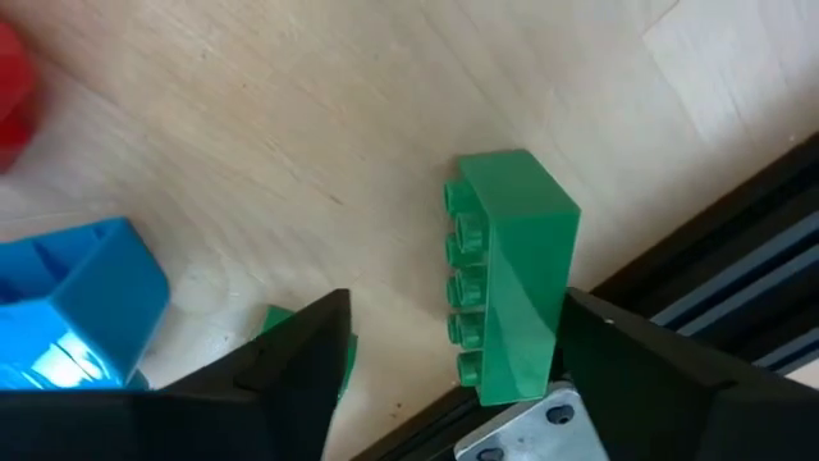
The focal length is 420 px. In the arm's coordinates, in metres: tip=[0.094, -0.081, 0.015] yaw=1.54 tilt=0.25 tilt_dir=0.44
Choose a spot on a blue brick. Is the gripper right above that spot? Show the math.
Blue brick: at (71, 301)
Spot straight below the gripper: (447, 289)
Gap right in the image ~ -0.085 m
Gap up in the image ~ 0.016 m, ignoring height (the point only appears below the landing spot because of the viewpoint)
Image right, in the arm's axes = (cos(yaw), sin(yaw)) = (cos(1.54), sin(1.54)) = (0.031, 1.000)
Image up, in the arm's axes = (-sin(yaw), cos(yaw)) = (-1.000, 0.031)
Move = gap right * image right + gap up * image up = -0.085 * (0.031, 1.000) + 0.016 * (-1.000, 0.031) = (-0.019, -0.085) m
New position = tip + move = (0.094, -0.081) + (-0.019, -0.085) = (0.075, -0.166) m
Distance to move = sqrt((-0.019)**2 + (-0.085)**2) = 0.087 m
Lined up (within 0.02 m)? 0.087 >= 0.02, so no
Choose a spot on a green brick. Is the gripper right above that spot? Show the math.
Green brick: at (513, 277)
Spot straight below the gripper: (447, 289)
Gap right in the image ~ 0.013 m
Gap up in the image ~ 0.015 m
Image right, in the arm's axes = (cos(yaw), sin(yaw)) = (cos(1.54), sin(1.54)) = (0.031, 1.000)
Image up, in the arm's axes = (-sin(yaw), cos(yaw)) = (-1.000, 0.031)
Move = gap right * image right + gap up * image up = 0.013 * (0.031, 1.000) + 0.015 * (-1.000, 0.031) = (-0.015, 0.013) m
New position = tip + move = (0.094, -0.081) + (-0.015, 0.013) = (0.079, -0.068) m
Distance to move = sqrt((-0.015)**2 + 0.013**2) = 0.01985 m
Lined up (within 0.02 m)? 0.01985 < 0.02, so yes
